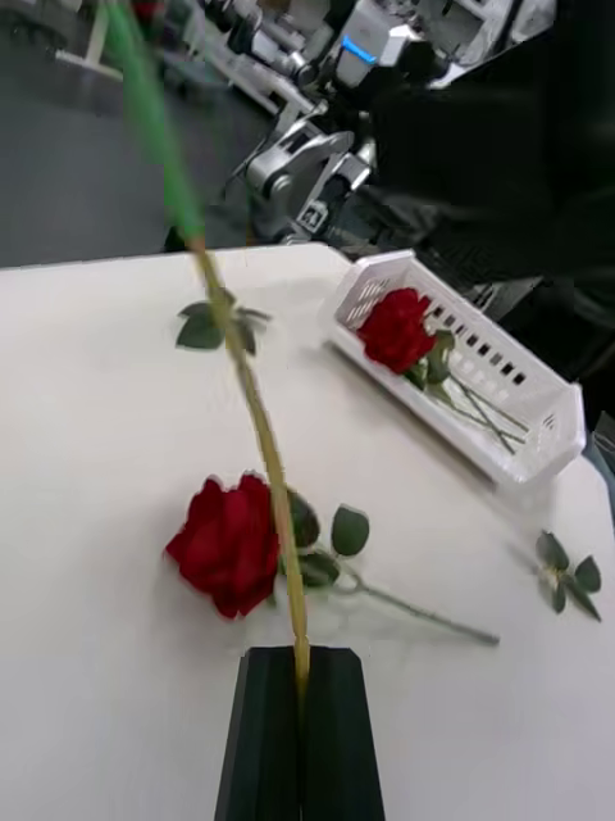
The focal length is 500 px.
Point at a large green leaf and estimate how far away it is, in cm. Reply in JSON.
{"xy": [349, 531], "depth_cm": 39.5}
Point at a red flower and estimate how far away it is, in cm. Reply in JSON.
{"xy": [233, 548], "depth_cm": 30.9}
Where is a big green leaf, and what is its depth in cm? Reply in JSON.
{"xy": [547, 548], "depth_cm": 61.1}
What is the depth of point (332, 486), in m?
0.49
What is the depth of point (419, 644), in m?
0.40
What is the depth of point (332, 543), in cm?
39.2
